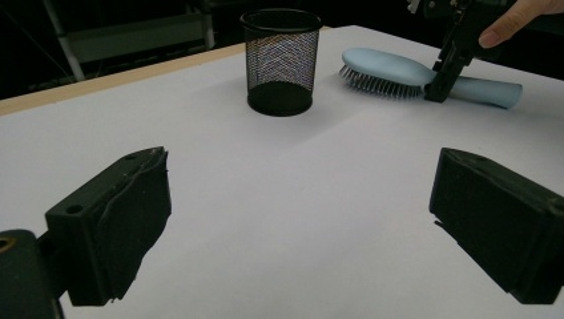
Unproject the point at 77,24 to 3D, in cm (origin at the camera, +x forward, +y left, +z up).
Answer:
(153.7, 109.5, 72.7)

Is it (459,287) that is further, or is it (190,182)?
(190,182)

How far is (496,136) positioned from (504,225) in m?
0.322

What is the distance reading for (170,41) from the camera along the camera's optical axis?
1670 millimetres

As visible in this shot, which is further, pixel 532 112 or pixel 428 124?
pixel 532 112

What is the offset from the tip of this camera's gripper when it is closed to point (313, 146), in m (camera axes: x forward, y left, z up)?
(0.188, -0.023, 0.015)

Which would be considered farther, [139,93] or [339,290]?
[139,93]

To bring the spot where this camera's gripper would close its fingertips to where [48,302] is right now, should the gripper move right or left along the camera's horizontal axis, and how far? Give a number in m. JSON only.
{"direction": "left", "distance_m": 0.048}

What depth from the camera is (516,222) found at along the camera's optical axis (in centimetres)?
6.8

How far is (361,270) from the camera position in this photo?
19.4 centimetres

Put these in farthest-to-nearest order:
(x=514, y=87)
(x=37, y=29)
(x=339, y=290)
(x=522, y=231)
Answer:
(x=37, y=29)
(x=514, y=87)
(x=339, y=290)
(x=522, y=231)

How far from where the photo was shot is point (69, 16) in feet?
4.915

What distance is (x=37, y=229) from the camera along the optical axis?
0.694 ft

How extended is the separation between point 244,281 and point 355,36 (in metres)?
0.558

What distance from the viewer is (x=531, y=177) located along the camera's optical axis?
0.274 meters

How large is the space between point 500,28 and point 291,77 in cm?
21.4

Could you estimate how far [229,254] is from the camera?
201mm

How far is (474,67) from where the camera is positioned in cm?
48.6

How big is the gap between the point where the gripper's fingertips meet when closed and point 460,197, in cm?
5.2

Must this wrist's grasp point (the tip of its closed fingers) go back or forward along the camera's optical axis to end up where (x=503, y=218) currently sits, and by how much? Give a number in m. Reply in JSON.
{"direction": "back", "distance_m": 0.041}

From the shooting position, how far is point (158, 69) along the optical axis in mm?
487

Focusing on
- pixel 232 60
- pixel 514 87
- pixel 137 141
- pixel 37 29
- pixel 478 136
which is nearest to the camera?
pixel 137 141

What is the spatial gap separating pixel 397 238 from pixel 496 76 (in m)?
0.406

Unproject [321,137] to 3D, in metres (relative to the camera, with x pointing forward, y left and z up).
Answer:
(0.313, -0.043, 0.024)

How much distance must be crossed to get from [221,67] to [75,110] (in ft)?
0.681

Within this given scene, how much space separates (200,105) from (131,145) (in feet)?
0.325

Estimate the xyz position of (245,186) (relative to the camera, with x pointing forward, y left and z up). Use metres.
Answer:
(0.253, 0.032, -0.024)
